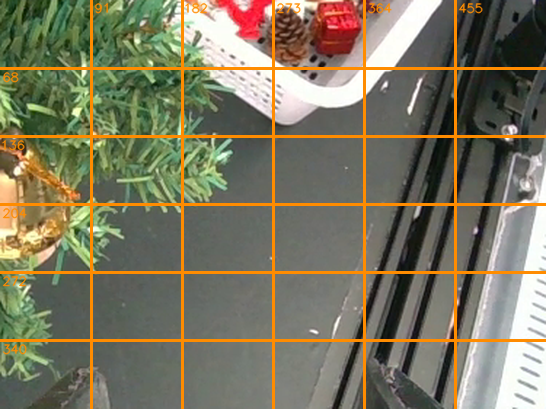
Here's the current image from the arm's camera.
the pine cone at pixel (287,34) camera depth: 0.50 m
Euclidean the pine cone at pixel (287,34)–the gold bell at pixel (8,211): 0.38 m
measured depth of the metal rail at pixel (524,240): 0.50 m
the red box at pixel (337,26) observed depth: 0.50 m
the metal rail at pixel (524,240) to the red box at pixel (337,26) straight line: 0.24 m
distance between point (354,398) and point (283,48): 0.29 m
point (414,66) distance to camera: 0.55 m
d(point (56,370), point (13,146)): 0.26 m
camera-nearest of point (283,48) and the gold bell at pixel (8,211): the gold bell at pixel (8,211)
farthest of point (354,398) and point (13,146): point (354,398)
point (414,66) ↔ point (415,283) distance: 0.22 m
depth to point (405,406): 0.08 m
